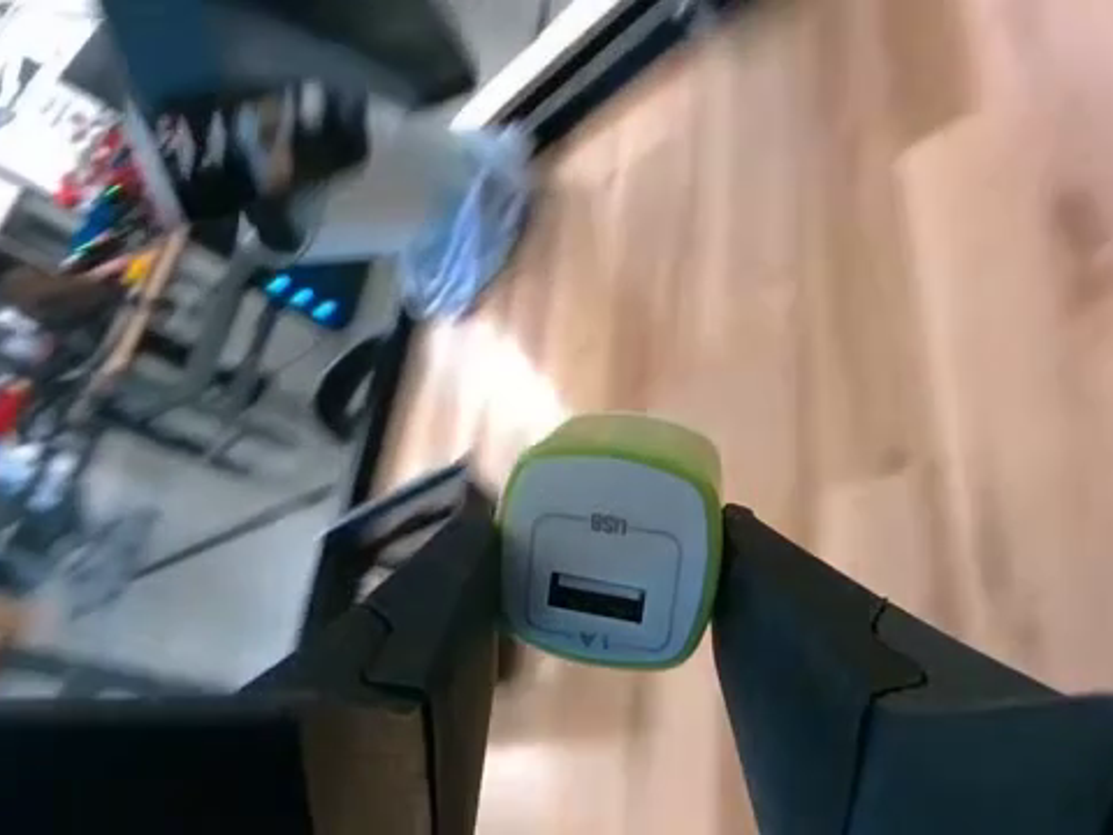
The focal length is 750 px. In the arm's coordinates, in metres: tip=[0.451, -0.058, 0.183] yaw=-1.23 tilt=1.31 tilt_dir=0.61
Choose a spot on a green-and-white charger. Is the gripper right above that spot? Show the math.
Green-and-white charger: pixel (610, 506)
Spot straight below the gripper: (609, 554)
Offset right in the image ≈ 0.011 m
Offset up in the image ≈ -0.007 m (measured in the arm's xy plane; from this camera angle, the point appears above the landing spot)
Image right, in the arm's axes = (cos(yaw), sin(yaw)) = (cos(-1.23), sin(-1.23)) = (0.334, -0.942)
Image up, in the arm's axes = (-sin(yaw), cos(yaw)) = (0.942, 0.334)
Move = offset right · image right + offset up · image up = 0.011 · (0.334, -0.942) + (-0.007) · (0.942, 0.334) = (-0.003, -0.013) m
Target = tip + move = (0.451, -0.058) + (-0.003, -0.013) = (0.448, -0.071) m
Distance to move = √((-0.003)² + (-0.013)²) = 0.013 m
Lined up (within 0.02 m)? 0.013 < 0.02, so yes
